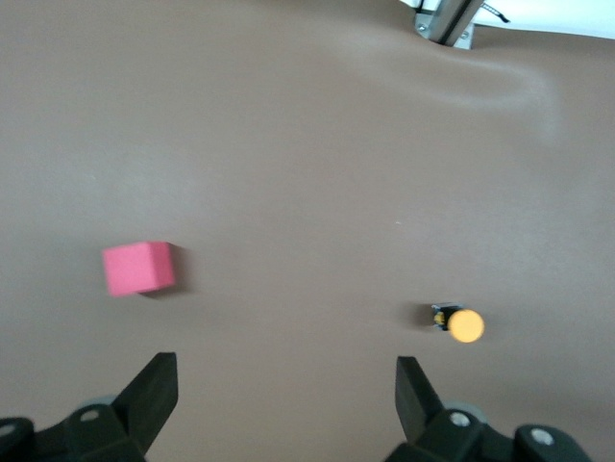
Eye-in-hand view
Prompt: What is the distance between the camera and pixel 364,44? Reply in plain English.
Response: It's 20.4 inches away.

Prompt: how far is pixel 96,229 from pixel 590,40 in real life
Reply in plain English.
Response: 28.9 inches or so.

Prompt: What is the distance between pixel 338,325 and pixel 364,44, measured point to point? Reply in plain English.
Response: Roughly 15.4 inches.

Prompt: If you stretched a string from pixel 282,72 straight to pixel 555,237, how long would it be? Reply in plain English.
Response: Looks like 17.3 inches.

Prompt: How far away from the viewer does pixel 338,325 sit? Reply in plain English.
Response: About 20.1 inches from the camera.

